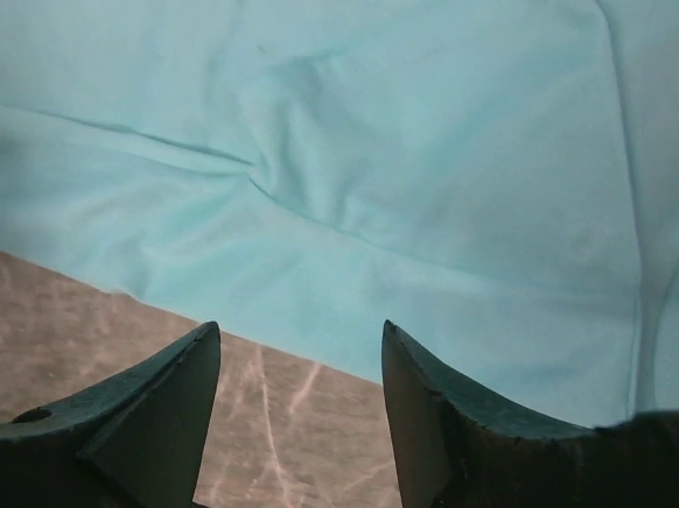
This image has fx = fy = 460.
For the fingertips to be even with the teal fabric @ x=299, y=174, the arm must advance 117 mm.
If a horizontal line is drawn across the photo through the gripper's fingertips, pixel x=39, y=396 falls below it.
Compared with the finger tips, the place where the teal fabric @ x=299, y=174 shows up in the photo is higher.
